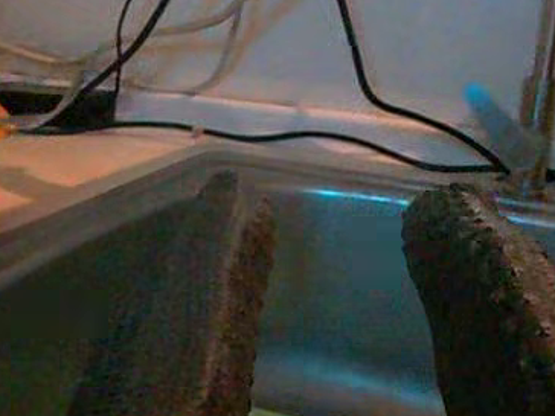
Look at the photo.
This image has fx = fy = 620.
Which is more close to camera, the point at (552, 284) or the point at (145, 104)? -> The point at (552, 284).
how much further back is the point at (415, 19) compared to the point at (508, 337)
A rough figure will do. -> ~41 centimeters.
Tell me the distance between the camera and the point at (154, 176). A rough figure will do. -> ~46 centimeters.
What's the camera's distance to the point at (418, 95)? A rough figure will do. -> ~50 centimeters.
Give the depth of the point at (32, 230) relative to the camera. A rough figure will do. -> ~35 centimeters.
